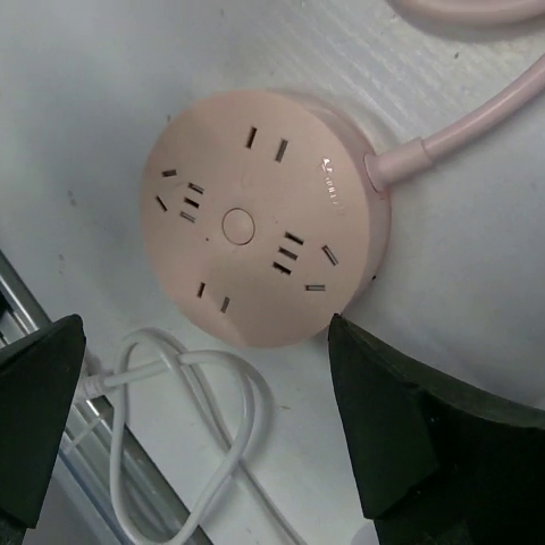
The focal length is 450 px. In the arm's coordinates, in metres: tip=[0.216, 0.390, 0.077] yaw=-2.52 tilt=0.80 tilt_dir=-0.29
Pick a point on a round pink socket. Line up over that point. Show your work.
Round pink socket: at (262, 233)
Where the gripper would land: (253, 297)
Error right in the image ≈ 0.003 m
Error up in the image ≈ 0.027 m
Image right, in the arm's axes = (cos(yaw), sin(yaw)) = (cos(-2.52), sin(-2.52)) = (-0.813, -0.582)
Image up, in the arm's axes = (-sin(yaw), cos(yaw)) = (0.582, -0.813)
Move = error right × image right + error up × image up = 0.003 × (-0.813, -0.582) + 0.027 × (0.582, -0.813) = (0.013, -0.024) m
Goal = tip + move = (0.216, 0.390) + (0.013, -0.024) = (0.229, 0.366) m
Length of the move = √(0.013² + (-0.024)²) = 0.027 m
Lined up to begin with (within 0.02 m)? 0.027 ≥ 0.02, so no
